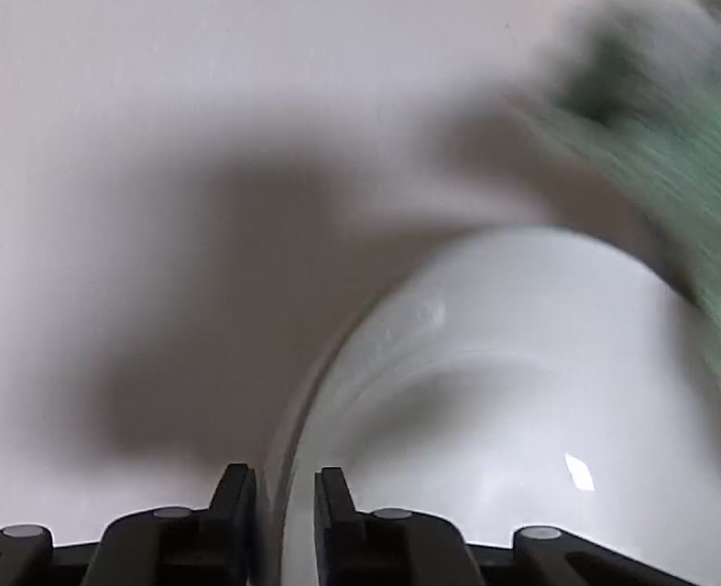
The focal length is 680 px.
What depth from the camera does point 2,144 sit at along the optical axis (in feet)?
0.60

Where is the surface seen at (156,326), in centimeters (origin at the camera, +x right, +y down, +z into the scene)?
(-5.8, 0.9, 18.9)

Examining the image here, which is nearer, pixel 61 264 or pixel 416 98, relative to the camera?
pixel 61 264

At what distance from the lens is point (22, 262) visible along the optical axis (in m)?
0.18

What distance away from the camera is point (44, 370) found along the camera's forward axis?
171 millimetres

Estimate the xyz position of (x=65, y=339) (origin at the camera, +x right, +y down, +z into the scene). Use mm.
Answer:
(-82, 12, 176)

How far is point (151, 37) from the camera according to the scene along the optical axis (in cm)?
21.6

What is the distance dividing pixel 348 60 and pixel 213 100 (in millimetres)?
60

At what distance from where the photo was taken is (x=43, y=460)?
16.4 centimetres

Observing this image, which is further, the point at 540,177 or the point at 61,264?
the point at 540,177

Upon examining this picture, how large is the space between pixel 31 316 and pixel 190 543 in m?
0.10

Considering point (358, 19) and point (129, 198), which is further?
point (358, 19)

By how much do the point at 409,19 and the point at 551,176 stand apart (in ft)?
0.29

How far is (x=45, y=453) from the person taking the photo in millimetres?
164

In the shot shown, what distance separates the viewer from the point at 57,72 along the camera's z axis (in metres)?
0.20

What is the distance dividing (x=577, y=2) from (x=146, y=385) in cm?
30.4

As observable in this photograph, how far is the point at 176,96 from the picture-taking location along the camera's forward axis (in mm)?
213

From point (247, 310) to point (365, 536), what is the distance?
0.366ft

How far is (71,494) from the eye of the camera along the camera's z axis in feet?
0.54

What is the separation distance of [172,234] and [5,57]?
0.277 feet

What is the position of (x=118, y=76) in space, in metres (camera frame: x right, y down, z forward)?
(-0.078, -0.073, 0.206)
